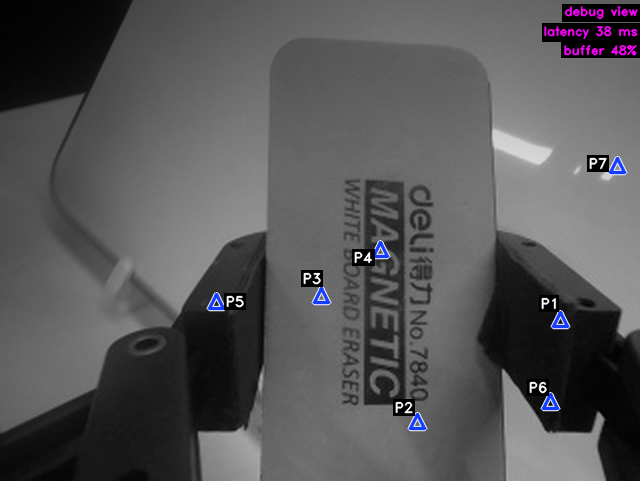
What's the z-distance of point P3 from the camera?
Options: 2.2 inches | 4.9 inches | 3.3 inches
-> 3.3 inches
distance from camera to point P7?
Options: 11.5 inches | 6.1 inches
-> 6.1 inches
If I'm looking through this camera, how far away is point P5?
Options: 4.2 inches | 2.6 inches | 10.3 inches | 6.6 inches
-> 2.6 inches
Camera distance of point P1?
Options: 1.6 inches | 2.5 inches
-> 2.5 inches
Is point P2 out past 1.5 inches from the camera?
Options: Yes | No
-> Yes
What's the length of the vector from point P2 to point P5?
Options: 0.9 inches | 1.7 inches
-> 1.7 inches
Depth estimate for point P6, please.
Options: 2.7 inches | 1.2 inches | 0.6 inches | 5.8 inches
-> 2.7 inches
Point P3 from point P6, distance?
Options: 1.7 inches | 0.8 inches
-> 1.7 inches
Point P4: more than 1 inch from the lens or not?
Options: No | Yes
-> Yes
